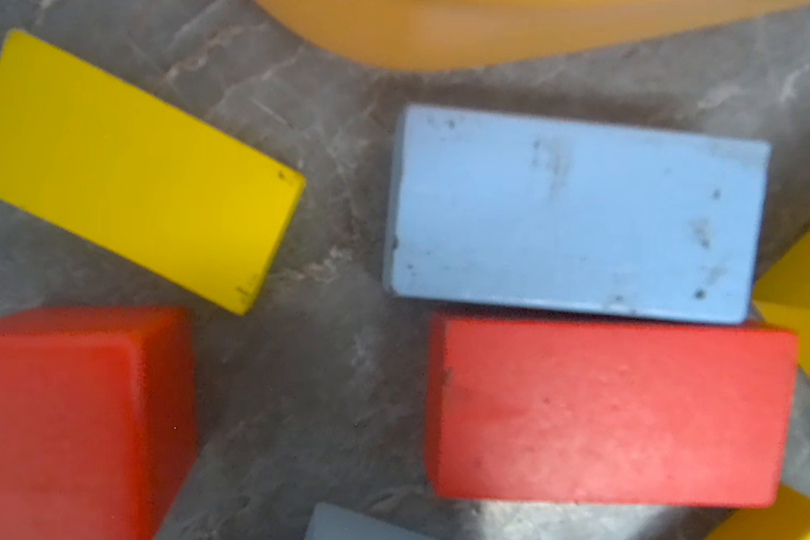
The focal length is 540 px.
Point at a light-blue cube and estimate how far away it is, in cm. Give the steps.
Position in the image: (544, 214)
Edge pixels: (391, 198), (758, 236)
Size in pixels = sqrt((758 - 391)**2 + (236 - 198)**2) = 369 px
Actual size ~ 6.1 cm
Depth = focal length * actual size / size in pixels = 540 * 6.1 / 369 = 8.9 cm
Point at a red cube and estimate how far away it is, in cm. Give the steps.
Position in the image: (570, 410)
Edge pixels: (607, 502), (614, 321)
Size in pixels = sqrt((614 - 607)**2 + (502 - 321)**2) = 181 px
Actual size ~ 2.9 cm
Depth = focal length * actual size / size in pixels = 540 * 2.9 / 181 = 8.7 cm
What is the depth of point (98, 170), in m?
0.085
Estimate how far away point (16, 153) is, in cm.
8.4
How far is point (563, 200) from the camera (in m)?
0.086
